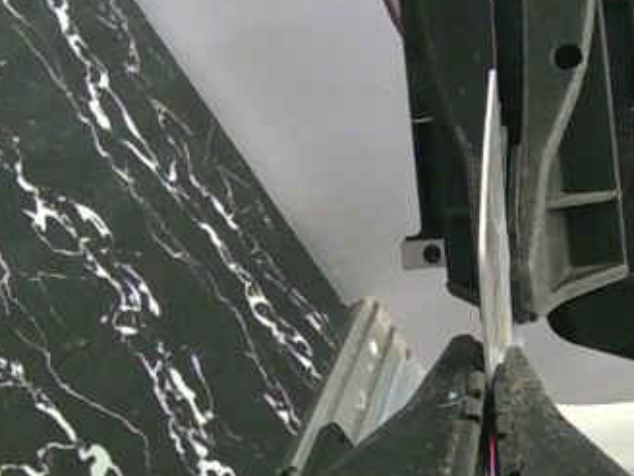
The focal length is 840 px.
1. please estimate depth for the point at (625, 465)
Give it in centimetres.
Close to 44.1 centimetres.
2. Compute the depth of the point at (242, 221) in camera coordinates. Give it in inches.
Roughly 26.3 inches.
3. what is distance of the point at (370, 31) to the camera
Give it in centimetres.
It's roughly 68.9 centimetres from the lens.
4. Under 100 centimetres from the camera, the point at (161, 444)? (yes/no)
yes
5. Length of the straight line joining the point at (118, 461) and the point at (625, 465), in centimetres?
Roughly 26.8 centimetres.
